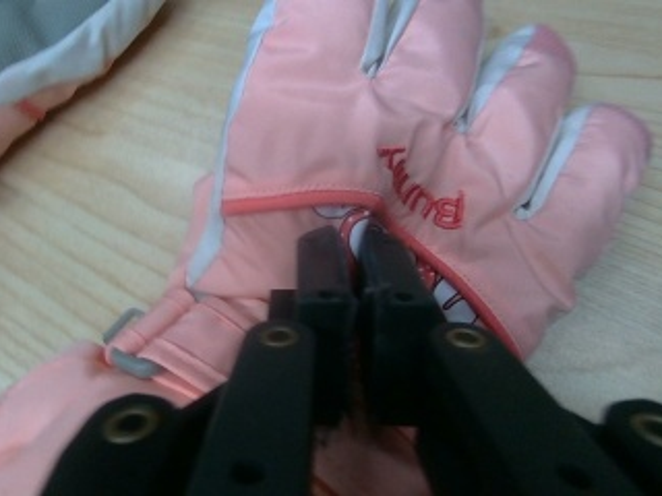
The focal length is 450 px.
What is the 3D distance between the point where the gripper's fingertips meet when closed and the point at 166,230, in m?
0.06

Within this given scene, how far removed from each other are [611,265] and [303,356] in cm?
10.2

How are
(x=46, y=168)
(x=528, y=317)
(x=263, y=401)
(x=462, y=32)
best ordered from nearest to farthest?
(x=263, y=401)
(x=528, y=317)
(x=462, y=32)
(x=46, y=168)

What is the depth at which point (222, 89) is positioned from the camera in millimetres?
167

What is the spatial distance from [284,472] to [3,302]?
135mm

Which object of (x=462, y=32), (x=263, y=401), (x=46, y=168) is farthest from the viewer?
(x=46, y=168)

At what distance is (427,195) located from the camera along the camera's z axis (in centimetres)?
10.3

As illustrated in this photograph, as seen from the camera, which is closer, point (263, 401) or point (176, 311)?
point (263, 401)

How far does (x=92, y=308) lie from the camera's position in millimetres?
133

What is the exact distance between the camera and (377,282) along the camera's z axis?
0.264 ft

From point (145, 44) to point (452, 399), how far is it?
0.18m

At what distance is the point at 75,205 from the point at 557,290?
148 millimetres

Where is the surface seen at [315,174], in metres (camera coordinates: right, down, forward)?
(-0.004, -0.016, 0.101)

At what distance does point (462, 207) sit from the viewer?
0.330 ft

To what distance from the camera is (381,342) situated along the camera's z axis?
75 millimetres

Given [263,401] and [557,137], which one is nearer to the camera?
[263,401]

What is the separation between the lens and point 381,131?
102 millimetres

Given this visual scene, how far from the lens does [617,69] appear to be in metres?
0.16

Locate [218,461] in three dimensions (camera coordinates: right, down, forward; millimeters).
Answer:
(-12, 23, 48)

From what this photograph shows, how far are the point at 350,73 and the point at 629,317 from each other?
95 mm

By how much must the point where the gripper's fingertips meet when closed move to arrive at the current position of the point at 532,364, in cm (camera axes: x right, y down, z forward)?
(5.0, 2.3, 0.5)

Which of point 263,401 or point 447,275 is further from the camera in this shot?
point 447,275

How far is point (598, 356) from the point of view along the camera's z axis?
118 mm

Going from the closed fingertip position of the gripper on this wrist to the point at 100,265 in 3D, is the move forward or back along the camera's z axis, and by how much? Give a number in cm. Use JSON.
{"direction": "forward", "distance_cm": 2.7}

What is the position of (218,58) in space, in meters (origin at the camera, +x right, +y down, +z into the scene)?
(-0.045, -0.075, 0.175)

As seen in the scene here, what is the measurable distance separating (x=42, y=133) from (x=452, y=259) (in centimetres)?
16.1

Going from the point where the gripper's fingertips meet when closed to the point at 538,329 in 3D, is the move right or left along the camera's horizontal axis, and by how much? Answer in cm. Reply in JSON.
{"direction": "right", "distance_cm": 4.1}
